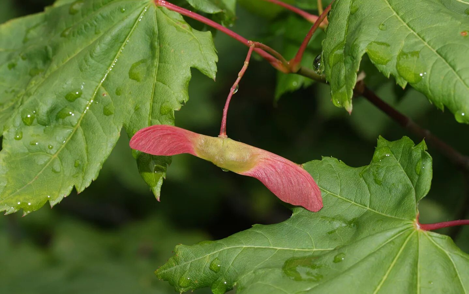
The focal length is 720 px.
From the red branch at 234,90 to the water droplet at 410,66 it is 3.8 cm.
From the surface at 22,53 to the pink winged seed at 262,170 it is 7.3 cm.
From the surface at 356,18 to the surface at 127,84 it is 5.3 cm.
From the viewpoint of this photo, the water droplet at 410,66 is 14.0 cm away.
